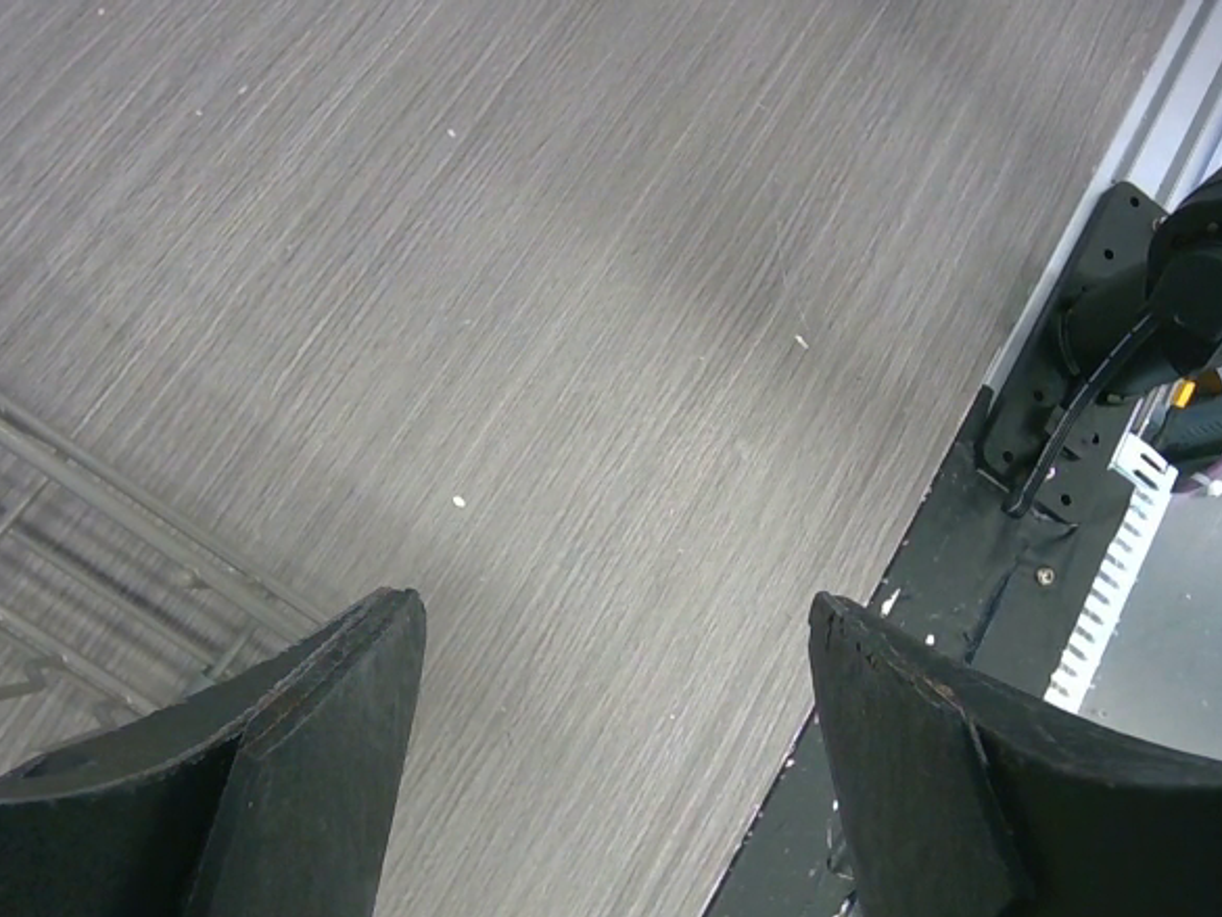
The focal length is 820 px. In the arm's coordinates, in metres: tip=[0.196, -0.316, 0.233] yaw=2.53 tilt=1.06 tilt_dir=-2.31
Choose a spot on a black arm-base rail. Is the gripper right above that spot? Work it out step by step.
Black arm-base rail: pixel (1074, 429)
Going straight down, the gripper lands at: (507, 630)
Error right in the picture ≈ 0.289 m
Error up in the picture ≈ 0.102 m
Picture right, in the arm's axes = (cos(yaw), sin(yaw)) = (cos(2.53), sin(2.53)) = (-0.819, 0.574)
Picture up, in the arm's axes = (-sin(yaw), cos(yaw)) = (-0.574, -0.819)
Move = error right · picture right + error up · picture up = 0.289 · (-0.819, 0.574) + 0.102 · (-0.574, -0.819) = (-0.295, 0.082) m
Goal = tip + move = (0.196, -0.316) + (-0.295, 0.082) = (-0.099, -0.234) m
Length of the move = √((-0.295)² + 0.082²) = 0.306 m
Lined up (within 0.02 m)? 0.306 ≥ 0.02, so no
